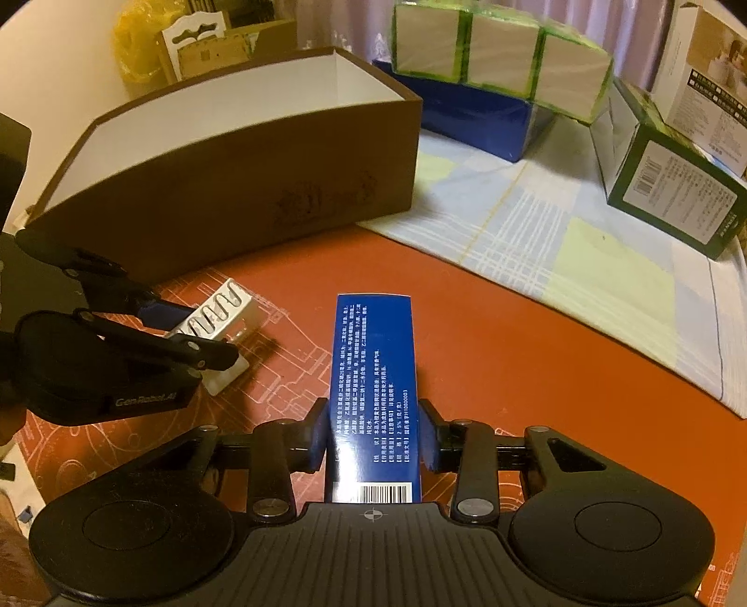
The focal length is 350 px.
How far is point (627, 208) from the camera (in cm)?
33.3
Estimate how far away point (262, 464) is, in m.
0.073
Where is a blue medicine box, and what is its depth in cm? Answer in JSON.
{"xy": [372, 454], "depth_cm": 11.9}
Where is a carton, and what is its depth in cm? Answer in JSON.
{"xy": [247, 157], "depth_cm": 21.9}
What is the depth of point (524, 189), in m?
0.346
